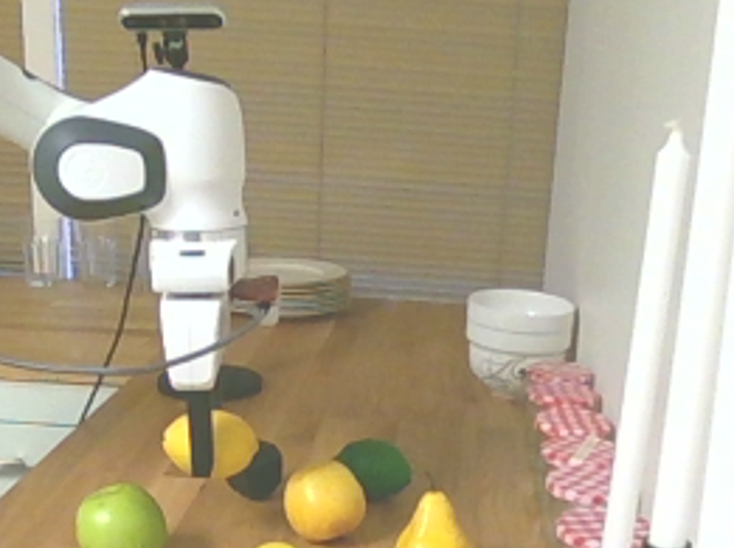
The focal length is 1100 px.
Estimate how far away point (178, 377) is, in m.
0.904
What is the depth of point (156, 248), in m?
0.926
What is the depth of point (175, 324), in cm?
89.5
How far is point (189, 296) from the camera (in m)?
0.903
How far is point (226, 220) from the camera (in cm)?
93.4
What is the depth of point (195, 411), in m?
0.971
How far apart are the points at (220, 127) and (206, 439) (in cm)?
27.1
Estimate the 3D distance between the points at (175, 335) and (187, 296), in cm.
3.5
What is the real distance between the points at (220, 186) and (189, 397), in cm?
18.4
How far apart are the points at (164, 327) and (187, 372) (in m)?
0.041
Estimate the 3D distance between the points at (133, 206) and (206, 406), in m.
0.182
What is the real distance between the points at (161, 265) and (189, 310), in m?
0.044
